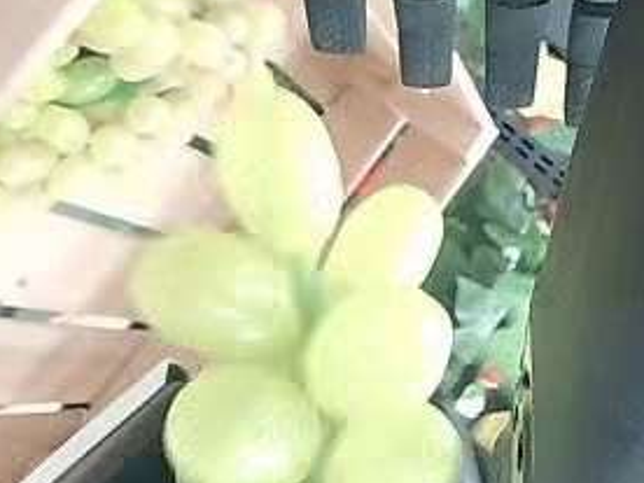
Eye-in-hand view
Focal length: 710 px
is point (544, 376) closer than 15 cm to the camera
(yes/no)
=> yes
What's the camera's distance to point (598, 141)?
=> 6.6 cm
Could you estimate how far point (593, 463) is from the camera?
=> 7.7 cm
